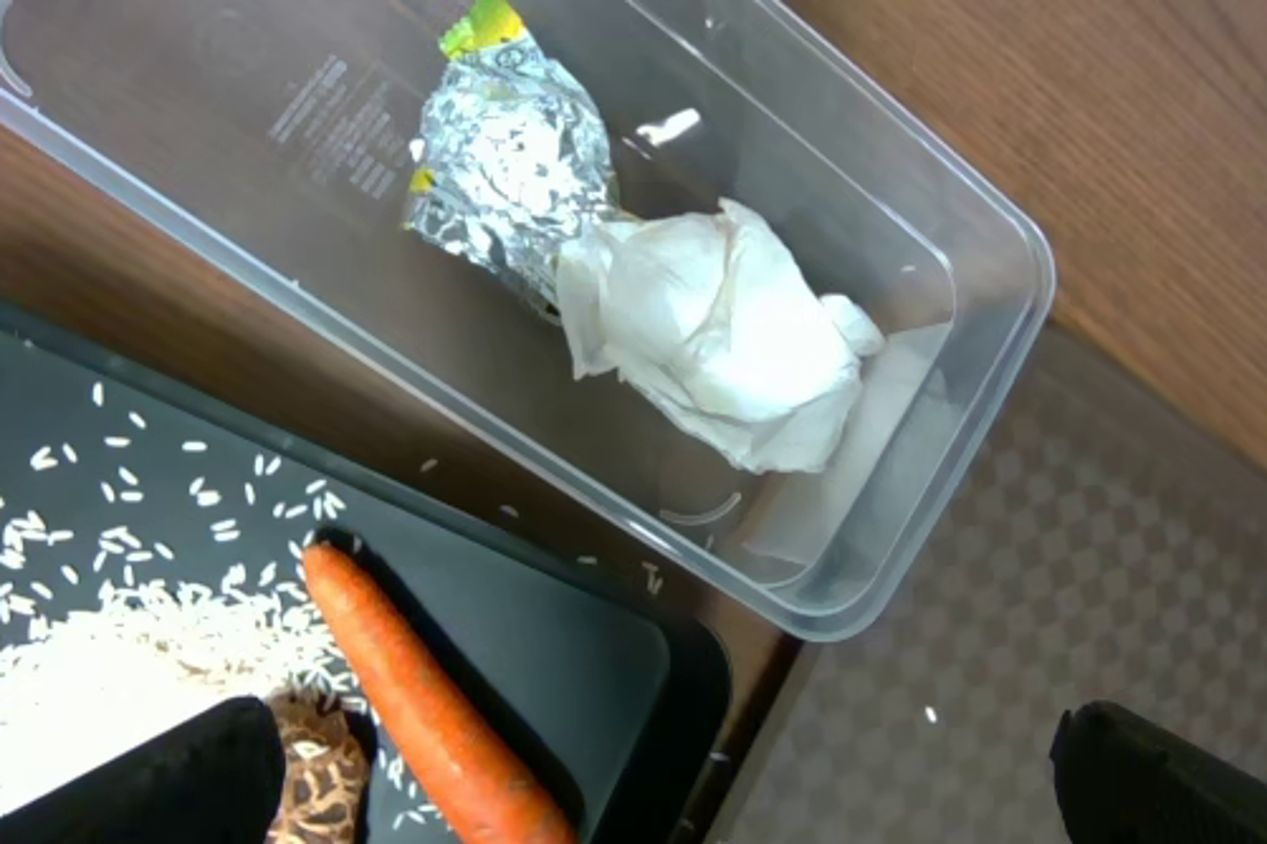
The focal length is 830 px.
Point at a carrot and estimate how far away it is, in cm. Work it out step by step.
Position in the image: (504, 817)
Edge pixels: (400, 751), (467, 703)
Apparent span = √((467 − 400)² + (751 − 703)²) = 82 px
Physical span ≈ 2.5 cm
Distance = focal length × physical span / apparent span = 830 × 2.5 / 82 = 25.3 cm
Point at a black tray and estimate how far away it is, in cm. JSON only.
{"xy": [572, 645], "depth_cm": 28.6}
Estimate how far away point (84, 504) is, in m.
0.246
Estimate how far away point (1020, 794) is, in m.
0.331
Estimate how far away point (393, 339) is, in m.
0.273
